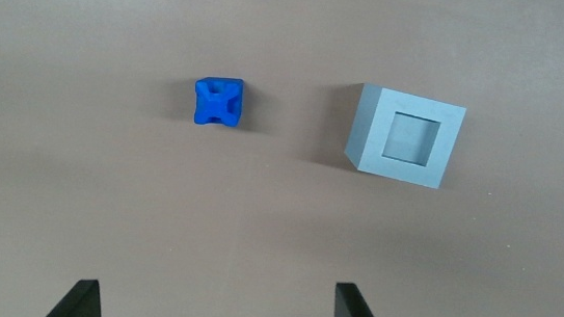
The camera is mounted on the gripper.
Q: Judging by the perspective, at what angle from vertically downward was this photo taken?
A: 15 degrees
